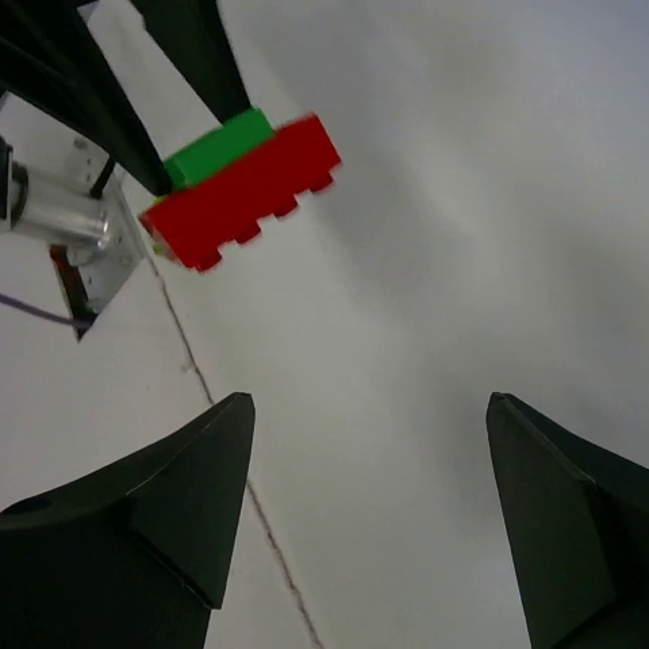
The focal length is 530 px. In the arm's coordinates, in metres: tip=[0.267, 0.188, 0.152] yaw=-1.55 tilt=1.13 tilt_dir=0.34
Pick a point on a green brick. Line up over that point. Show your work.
Green brick: pixel (244, 131)
Going straight down, the gripper lands at: (539, 417)
Offset right in the picture ≈ -0.031 m
Offset up in the picture ≈ 0.085 m
Picture right, in the arm's axes = (cos(yaw), sin(yaw)) = (cos(-1.55), sin(-1.55)) = (0.021, -1.000)
Picture up, in the arm's axes = (-sin(yaw), cos(yaw)) = (1.000, 0.021)
Move = offset right * picture right + offset up * picture up = -0.031 * (0.021, -1.000) + 0.085 * (1.000, 0.021) = (0.084, 0.033) m
Goal = tip + move = (0.267, 0.188) + (0.084, 0.033) = (0.351, 0.221) m
Length of the move = sqrt(0.084^2 + 0.033^2) = 0.090 m
Lined up already (within 0.02 m)? 0.090 >= 0.02, so no
